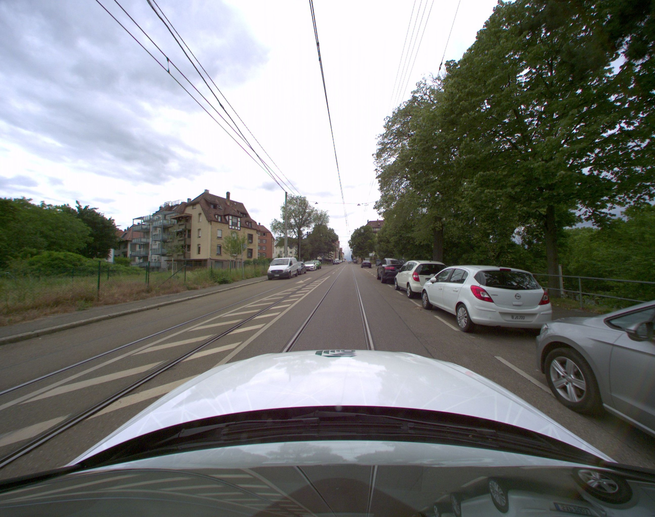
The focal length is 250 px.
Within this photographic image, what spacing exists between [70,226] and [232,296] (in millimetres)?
51601

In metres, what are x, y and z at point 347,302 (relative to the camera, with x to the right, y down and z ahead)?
(0.55, 1.58, 8.57)

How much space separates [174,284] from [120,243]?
73.1 metres

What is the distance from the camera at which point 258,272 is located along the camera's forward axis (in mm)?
23830

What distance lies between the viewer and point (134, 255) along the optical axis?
56.7 meters

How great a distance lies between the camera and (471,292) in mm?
5286

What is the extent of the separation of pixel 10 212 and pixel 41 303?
156 feet

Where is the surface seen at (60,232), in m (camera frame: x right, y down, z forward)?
(-44.69, -3.93, 40.30)

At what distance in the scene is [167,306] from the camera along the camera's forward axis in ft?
29.4

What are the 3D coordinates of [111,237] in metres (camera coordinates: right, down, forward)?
(-51.72, -4.45, 57.37)

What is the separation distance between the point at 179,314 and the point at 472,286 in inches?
304

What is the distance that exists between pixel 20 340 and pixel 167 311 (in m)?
2.94

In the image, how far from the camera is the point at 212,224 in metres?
46.3

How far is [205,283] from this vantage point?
1456 cm

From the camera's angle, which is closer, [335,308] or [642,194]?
[335,308]

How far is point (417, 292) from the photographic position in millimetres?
10231

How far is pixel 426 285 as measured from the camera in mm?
7928

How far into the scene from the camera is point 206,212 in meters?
46.6

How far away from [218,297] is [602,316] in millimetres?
11436

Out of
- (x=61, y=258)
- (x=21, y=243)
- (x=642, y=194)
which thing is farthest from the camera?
(x=21, y=243)

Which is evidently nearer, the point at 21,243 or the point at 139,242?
the point at 21,243

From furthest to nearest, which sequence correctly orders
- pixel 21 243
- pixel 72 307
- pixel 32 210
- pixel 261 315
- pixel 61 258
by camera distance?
1. pixel 32 210
2. pixel 21 243
3. pixel 61 258
4. pixel 72 307
5. pixel 261 315

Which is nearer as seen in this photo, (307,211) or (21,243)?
(21,243)
